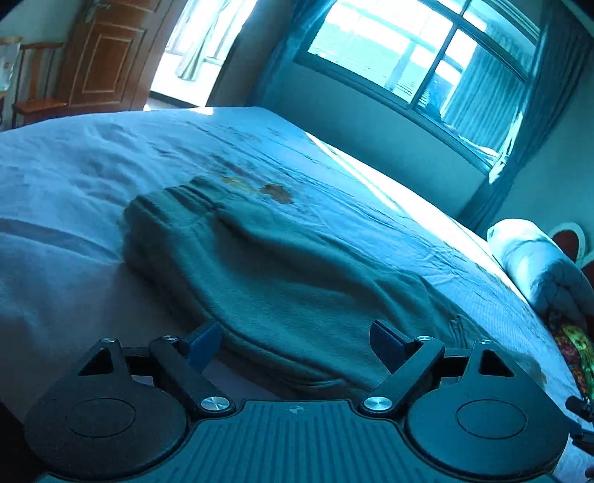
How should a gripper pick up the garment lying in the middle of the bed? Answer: Pinch a fold and lift gently
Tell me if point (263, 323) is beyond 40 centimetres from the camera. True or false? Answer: false
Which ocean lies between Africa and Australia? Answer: The Indian Ocean lies between Africa and Australia.
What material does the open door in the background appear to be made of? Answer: Brown wood
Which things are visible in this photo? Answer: A bed with a pale sheet, a crumpled garment, a rolled quilt, a window with curtains, a door, a chair and a black gripper are visible.
